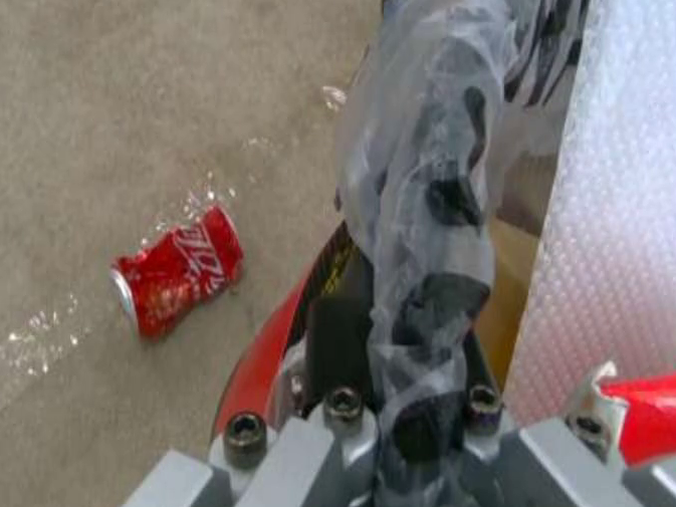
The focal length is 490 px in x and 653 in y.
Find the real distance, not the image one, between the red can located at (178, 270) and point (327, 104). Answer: 11.4 in
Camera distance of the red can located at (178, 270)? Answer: 19.0 in
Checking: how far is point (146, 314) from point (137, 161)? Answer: 6.5 in
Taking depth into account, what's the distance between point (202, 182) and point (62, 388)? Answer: 8.8 in
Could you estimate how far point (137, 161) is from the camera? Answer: 21.9 in
